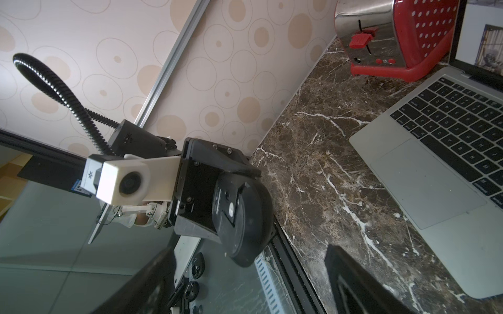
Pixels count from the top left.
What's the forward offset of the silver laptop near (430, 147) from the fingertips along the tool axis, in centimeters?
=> 22.5 cm
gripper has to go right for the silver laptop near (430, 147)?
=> yes
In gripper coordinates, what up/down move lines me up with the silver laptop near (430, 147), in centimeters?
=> down by 3.9 cm
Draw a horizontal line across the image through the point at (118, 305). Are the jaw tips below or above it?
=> above
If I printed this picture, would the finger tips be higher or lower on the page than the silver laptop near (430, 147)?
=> lower
